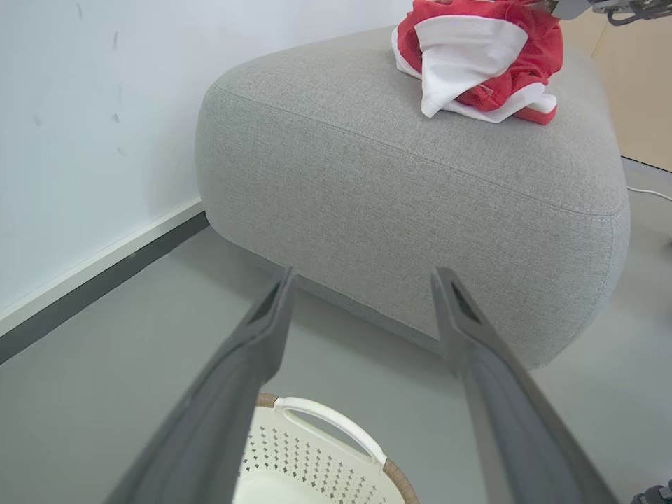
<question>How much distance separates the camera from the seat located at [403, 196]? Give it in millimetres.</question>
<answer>359</answer>
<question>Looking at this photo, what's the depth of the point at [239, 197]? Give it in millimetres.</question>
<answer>469</answer>
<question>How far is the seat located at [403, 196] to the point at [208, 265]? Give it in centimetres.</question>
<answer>42.6</answer>
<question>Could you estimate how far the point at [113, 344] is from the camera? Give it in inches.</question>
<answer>20.4</answer>
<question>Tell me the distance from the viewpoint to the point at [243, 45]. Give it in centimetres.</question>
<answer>62.9</answer>
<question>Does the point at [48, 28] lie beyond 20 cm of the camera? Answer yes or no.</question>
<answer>yes</answer>
